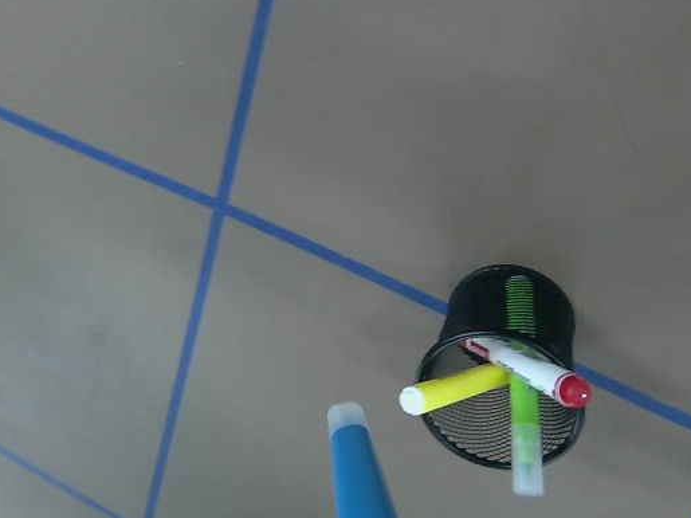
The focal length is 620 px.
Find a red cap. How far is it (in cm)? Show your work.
Pixel: (573, 392)
Edges: (557, 383), (589, 399)
Span in pixels = sqrt((589 - 557)^2 + (399 - 383)^2) = 36 px
Physical span ≈ 1.6 cm
Depth = focal length * physical span / span in pixels = 620 * 1.6 / 36 = 27.6 cm
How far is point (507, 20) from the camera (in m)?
0.358
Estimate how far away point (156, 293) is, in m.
0.524
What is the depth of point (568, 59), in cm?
35.3
